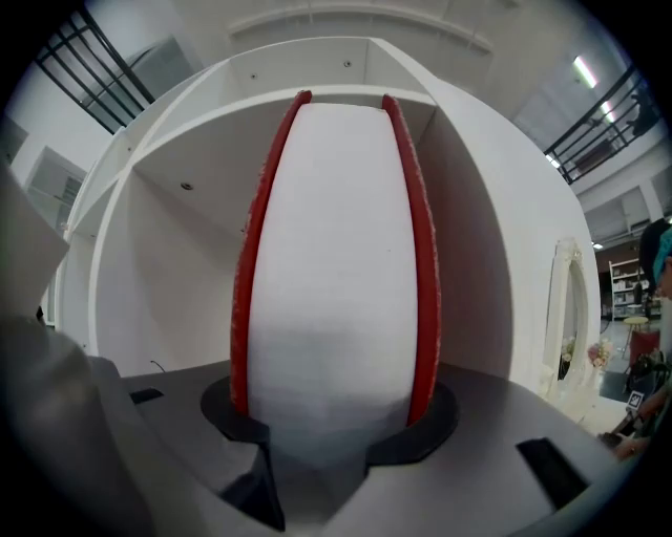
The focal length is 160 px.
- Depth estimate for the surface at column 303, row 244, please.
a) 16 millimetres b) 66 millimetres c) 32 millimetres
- b
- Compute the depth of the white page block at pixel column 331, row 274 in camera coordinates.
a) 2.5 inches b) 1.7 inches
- a
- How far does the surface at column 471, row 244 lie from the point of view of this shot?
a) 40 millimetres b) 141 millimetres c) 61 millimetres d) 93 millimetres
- c
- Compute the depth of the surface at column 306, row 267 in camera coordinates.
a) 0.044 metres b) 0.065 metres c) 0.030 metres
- b
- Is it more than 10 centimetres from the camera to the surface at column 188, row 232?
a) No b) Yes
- b
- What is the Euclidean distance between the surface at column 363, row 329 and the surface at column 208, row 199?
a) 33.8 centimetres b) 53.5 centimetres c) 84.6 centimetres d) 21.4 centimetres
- d
